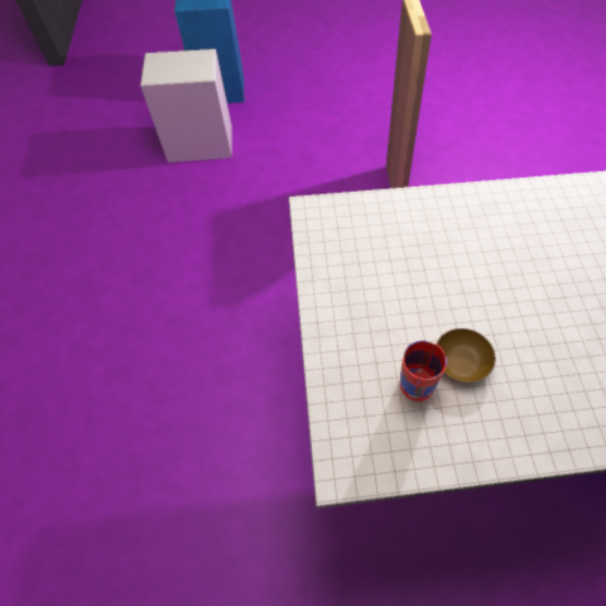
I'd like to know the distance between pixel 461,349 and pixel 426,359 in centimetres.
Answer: 12.5
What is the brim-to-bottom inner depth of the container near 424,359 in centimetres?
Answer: 12.5
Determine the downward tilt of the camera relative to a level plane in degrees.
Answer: 57
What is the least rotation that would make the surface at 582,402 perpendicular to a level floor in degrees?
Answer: 90
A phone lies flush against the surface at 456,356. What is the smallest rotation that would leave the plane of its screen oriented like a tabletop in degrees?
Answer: 0
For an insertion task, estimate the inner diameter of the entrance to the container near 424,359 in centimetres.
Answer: 9.0
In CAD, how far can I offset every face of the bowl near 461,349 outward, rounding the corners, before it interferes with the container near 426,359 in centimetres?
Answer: 1.6
